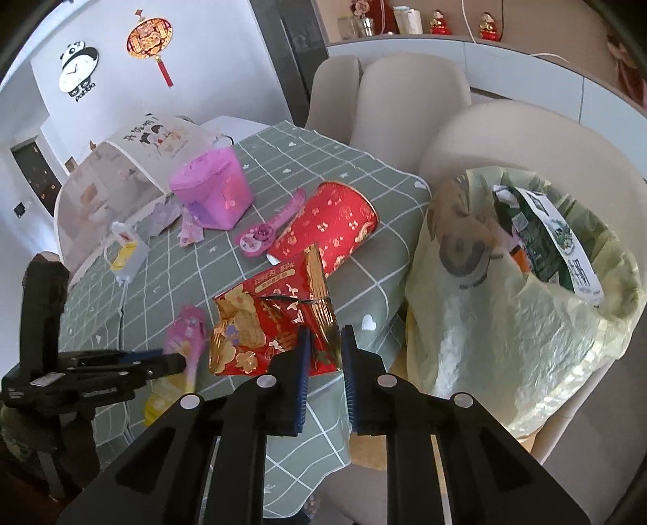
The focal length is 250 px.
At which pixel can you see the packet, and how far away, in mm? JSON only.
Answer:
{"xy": [186, 334], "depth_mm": 201}

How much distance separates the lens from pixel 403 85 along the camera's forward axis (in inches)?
24.21

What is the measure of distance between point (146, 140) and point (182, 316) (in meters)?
0.568

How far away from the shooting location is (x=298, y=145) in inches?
17.02

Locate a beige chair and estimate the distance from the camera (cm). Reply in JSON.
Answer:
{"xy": [506, 133], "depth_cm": 19.8}

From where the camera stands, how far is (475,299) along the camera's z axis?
5.30 inches

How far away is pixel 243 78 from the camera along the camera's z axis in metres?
1.499

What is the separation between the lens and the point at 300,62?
1.242 m

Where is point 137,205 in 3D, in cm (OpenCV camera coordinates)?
(-49.8, -17.7, 51.4)

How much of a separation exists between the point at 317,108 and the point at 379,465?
52.35 inches

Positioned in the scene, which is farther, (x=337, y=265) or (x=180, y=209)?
(x=180, y=209)

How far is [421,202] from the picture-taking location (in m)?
0.258

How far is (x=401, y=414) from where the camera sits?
0.200 feet

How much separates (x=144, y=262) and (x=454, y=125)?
486mm

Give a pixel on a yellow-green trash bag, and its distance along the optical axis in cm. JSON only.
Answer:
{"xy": [506, 323], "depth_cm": 11.2}

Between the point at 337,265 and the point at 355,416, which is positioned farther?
the point at 337,265

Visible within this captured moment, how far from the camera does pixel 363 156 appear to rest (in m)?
0.344

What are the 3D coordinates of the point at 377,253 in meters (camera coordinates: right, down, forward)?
(0.049, -0.017, 0.230)

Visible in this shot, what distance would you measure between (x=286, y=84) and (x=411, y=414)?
2.192 metres

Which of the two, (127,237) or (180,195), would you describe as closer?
(180,195)
